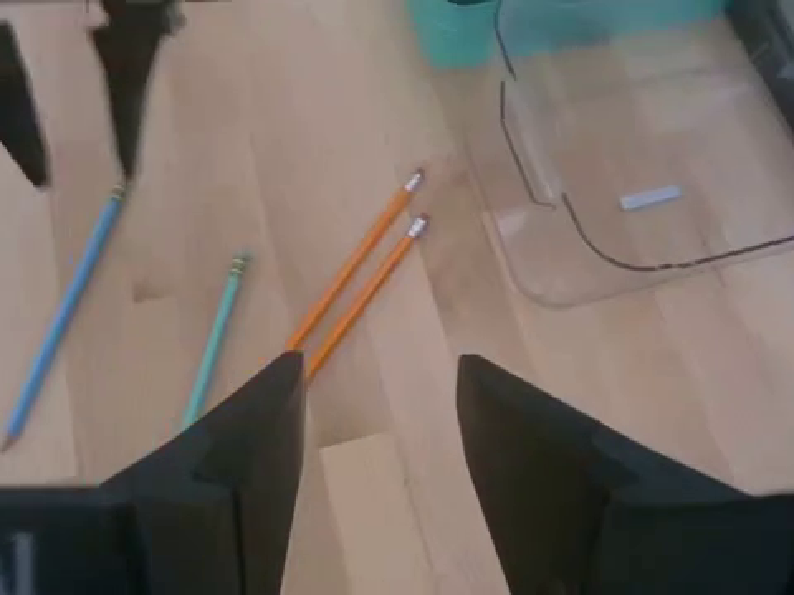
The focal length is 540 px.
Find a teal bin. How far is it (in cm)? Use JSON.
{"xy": [454, 25], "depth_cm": 35.1}
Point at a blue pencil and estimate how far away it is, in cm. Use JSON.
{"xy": [108, 217], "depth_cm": 35.2}
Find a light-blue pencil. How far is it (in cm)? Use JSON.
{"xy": [240, 263], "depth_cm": 34.5}
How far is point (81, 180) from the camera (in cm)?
36.4
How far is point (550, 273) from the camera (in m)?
0.349
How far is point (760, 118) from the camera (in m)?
0.385
